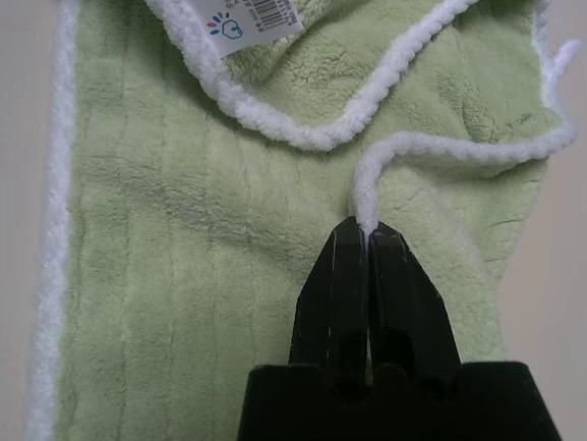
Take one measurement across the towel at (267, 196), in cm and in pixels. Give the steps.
Actual size ≈ 16.8 cm
Endpoints: (49, 196), (534, 196)
Apparent size = 534 - 49 = 485 px
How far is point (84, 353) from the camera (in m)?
0.104
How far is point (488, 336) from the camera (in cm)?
11.8
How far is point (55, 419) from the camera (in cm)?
10.3
